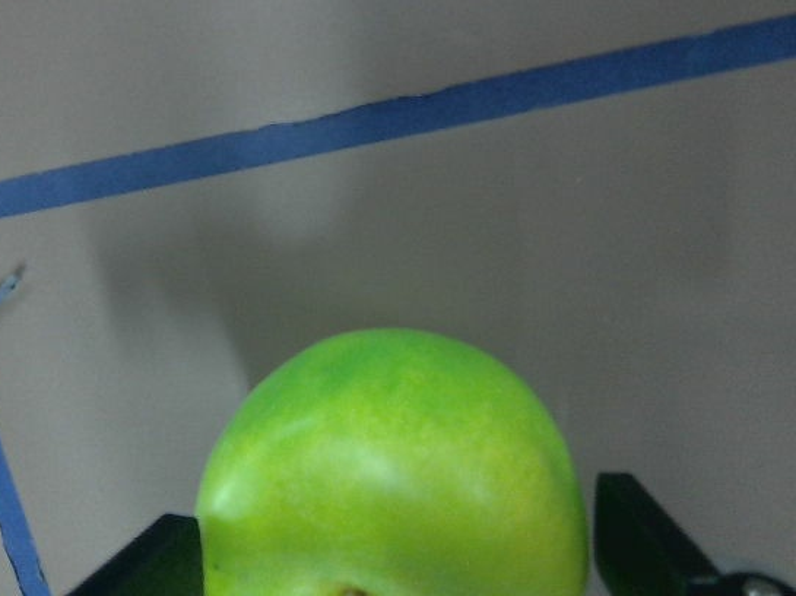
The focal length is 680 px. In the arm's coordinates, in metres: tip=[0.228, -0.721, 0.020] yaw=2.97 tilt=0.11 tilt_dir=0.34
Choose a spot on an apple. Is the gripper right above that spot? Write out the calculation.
Apple: at (392, 465)
Going straight down, the gripper lands at: (385, 491)
Error right in the image: about 0.002 m
Error up in the image: about 0.017 m
Image right, in the arm's axes = (cos(yaw), sin(yaw)) = (cos(2.97), sin(2.97)) = (-0.985, 0.171)
Image up, in the arm's axes = (-sin(yaw), cos(yaw)) = (-0.171, -0.985)
Move = error right * image right + error up * image up = 0.002 * (-0.985, 0.171) + 0.017 * (-0.171, -0.985) = (-0.005, -0.016) m
New position = tip + move = (0.228, -0.721) + (-0.005, -0.016) = (0.223, -0.737) m
Distance to move = sqrt((-0.005)^2 + (-0.016)^2) = 0.017 m
Lined up (within 0.02 m)? 0.017 < 0.02, so yes
